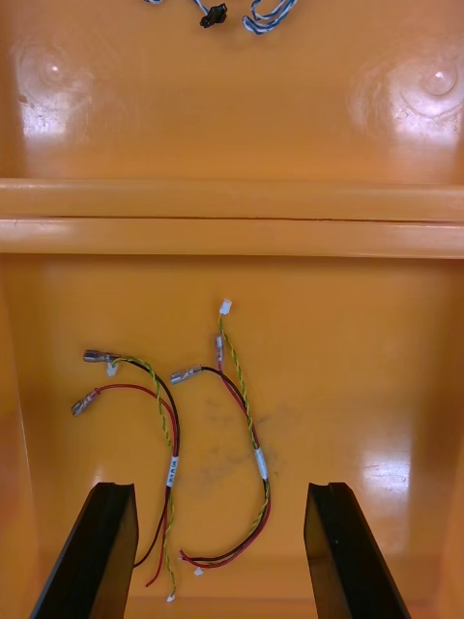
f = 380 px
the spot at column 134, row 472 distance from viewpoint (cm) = 26.1
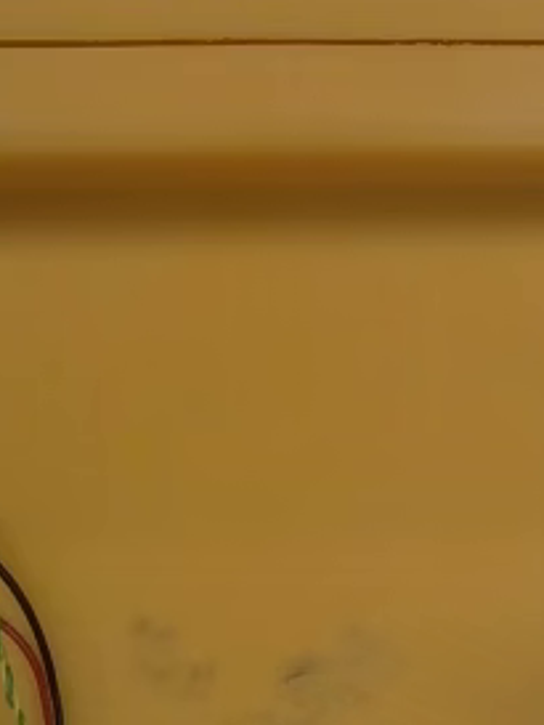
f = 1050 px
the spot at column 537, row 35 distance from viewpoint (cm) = 15.8
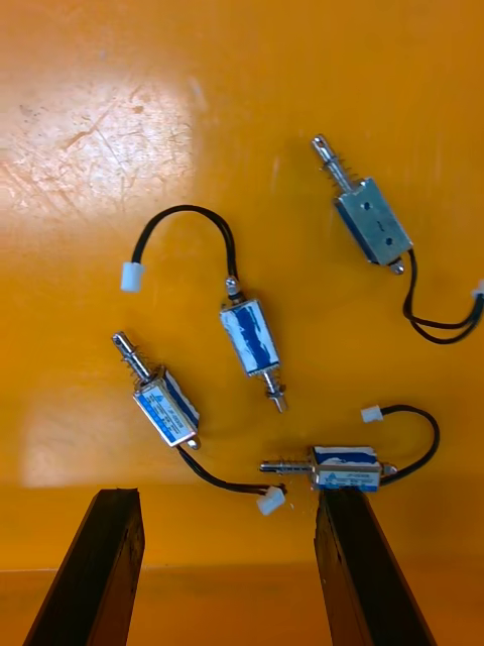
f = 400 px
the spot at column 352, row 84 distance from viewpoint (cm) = 14.1
